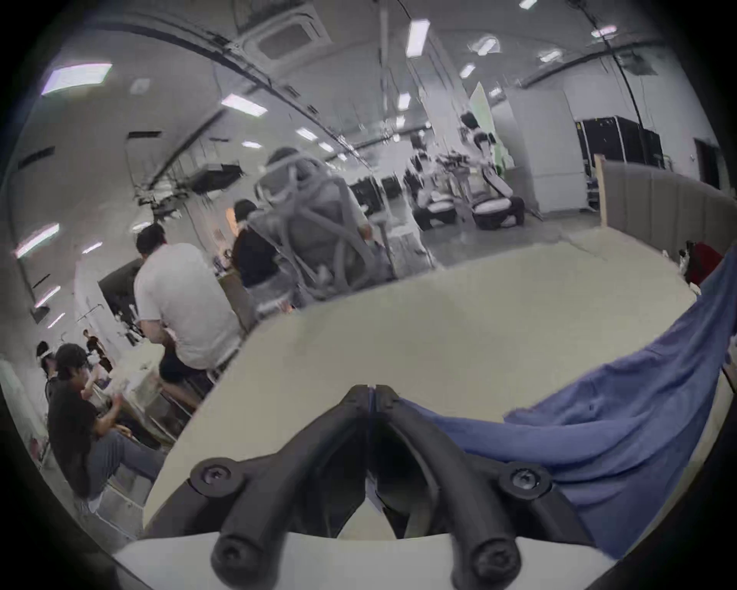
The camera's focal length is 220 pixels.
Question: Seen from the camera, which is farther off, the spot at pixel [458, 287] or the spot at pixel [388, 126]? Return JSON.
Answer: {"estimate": "spot at pixel [388, 126]"}

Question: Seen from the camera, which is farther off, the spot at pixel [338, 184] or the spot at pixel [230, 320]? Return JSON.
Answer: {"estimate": "spot at pixel [230, 320]"}

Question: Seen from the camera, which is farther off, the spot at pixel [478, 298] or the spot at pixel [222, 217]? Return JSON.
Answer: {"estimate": "spot at pixel [222, 217]"}

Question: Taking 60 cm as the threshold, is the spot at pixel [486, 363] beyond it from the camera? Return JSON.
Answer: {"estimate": false}

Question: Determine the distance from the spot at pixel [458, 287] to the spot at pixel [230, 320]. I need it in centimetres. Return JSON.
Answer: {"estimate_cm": 116.6}

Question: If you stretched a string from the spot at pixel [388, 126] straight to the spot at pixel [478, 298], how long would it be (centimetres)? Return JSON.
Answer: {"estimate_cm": 748.3}

